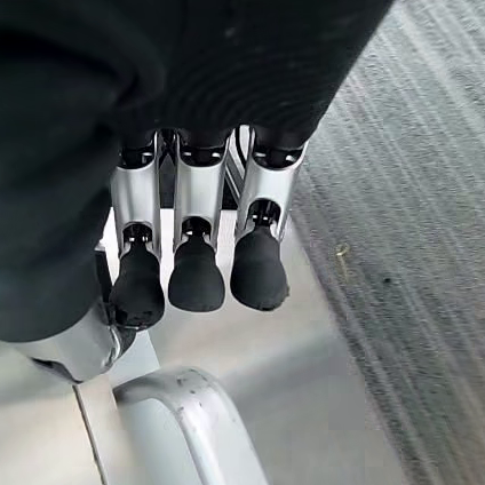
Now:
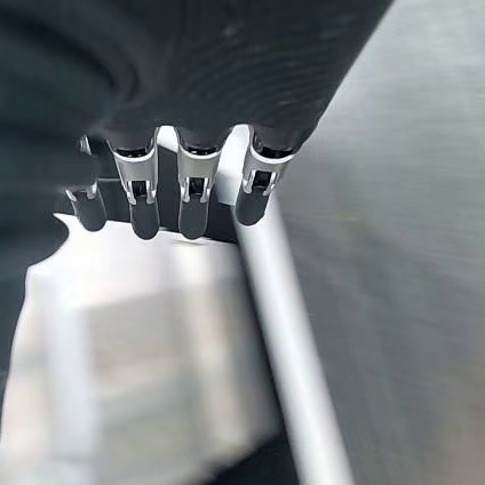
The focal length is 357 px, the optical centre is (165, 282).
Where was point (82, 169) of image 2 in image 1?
on the gripper
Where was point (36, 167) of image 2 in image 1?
on the gripper
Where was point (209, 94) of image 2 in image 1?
on the gripper
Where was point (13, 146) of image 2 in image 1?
on the gripper
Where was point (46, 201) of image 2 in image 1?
on the gripper
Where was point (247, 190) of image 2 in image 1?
on the gripper
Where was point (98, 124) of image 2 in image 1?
on the gripper
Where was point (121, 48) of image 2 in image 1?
on the gripper
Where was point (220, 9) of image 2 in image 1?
on the gripper
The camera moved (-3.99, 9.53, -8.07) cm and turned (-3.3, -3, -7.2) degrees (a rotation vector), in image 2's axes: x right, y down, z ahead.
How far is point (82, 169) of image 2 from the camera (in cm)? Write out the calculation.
In image 1: it moves with the camera, so can't triangulate
Depth by eye: about 6.3 cm
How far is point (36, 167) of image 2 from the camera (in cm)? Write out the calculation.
In image 1: it moves with the camera, so can't triangulate
Depth by eye: about 5.4 cm
